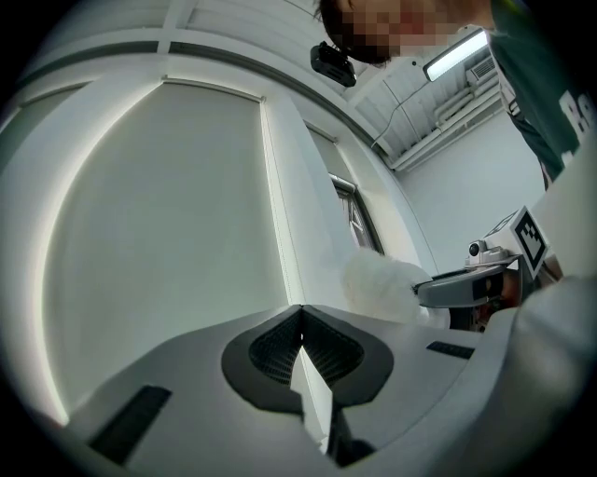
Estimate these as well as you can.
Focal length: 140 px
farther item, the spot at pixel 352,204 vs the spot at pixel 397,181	the spot at pixel 397,181
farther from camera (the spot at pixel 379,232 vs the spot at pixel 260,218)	the spot at pixel 379,232
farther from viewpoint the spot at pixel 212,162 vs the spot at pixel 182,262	the spot at pixel 212,162
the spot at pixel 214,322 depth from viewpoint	0.264 metres
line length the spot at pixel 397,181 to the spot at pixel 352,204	1.225 metres
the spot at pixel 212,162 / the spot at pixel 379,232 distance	1.078 metres
